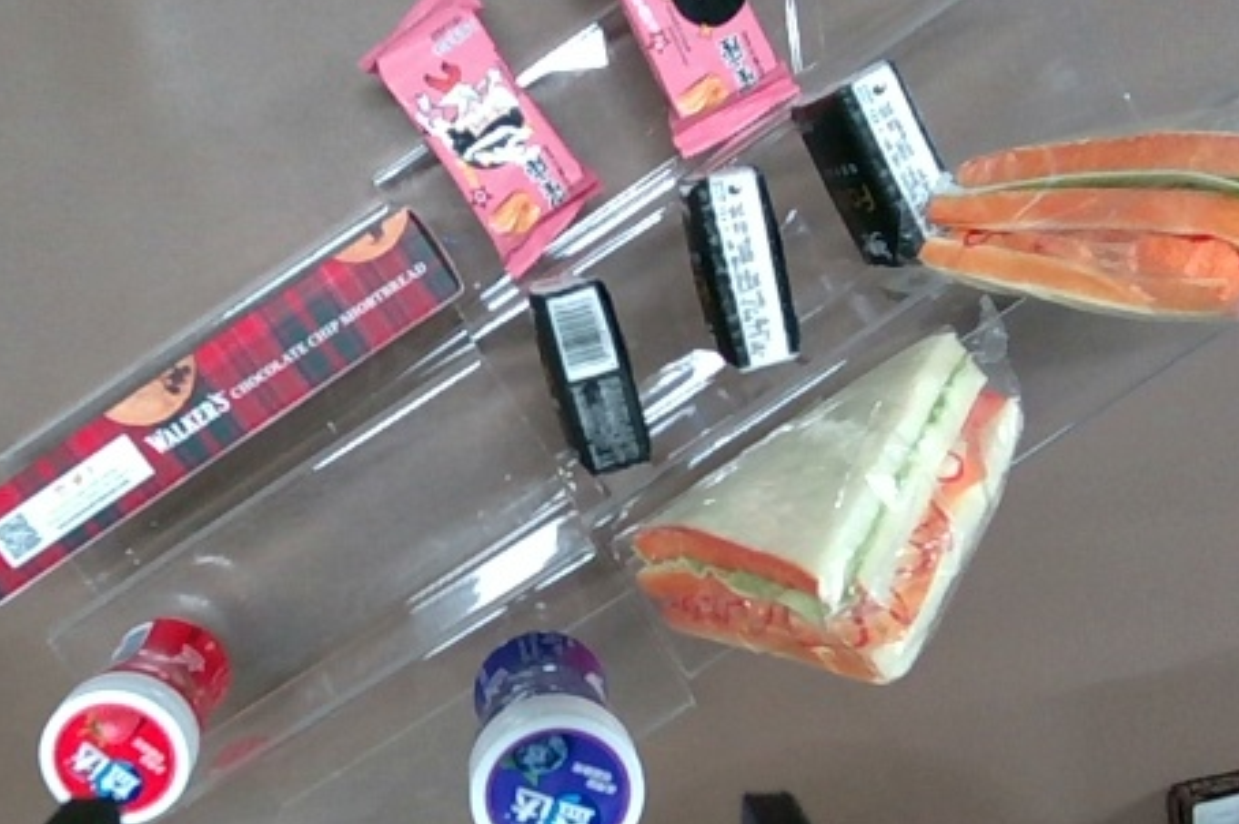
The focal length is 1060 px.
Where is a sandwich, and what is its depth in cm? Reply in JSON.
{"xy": [820, 552], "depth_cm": 29.8}
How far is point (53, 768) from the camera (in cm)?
38.2
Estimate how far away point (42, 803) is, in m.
0.568
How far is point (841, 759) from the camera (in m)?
0.580
